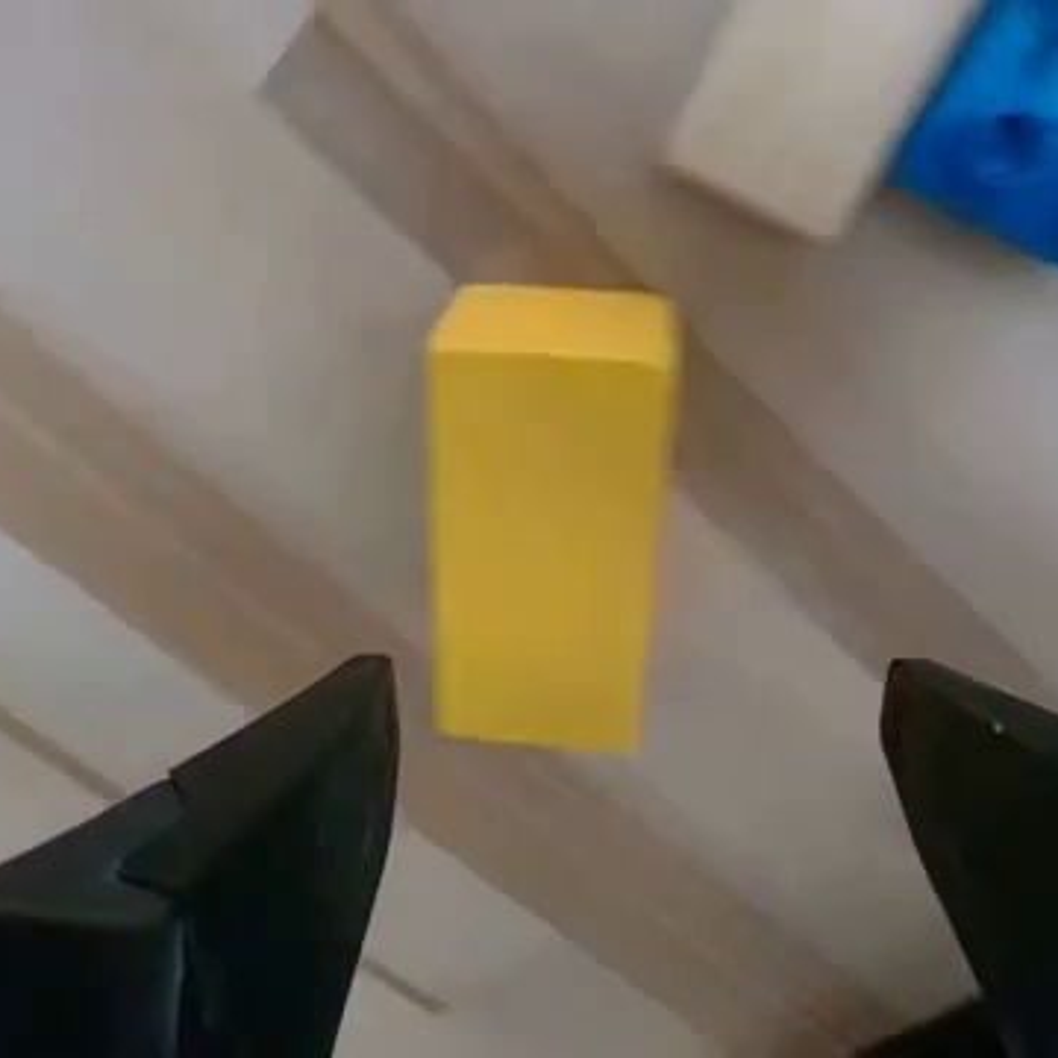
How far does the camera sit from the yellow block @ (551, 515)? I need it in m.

0.125

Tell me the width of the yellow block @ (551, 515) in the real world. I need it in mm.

31

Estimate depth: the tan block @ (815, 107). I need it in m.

0.111

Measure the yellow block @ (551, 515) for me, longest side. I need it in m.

0.066

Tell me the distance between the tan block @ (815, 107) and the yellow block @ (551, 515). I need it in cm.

5.9

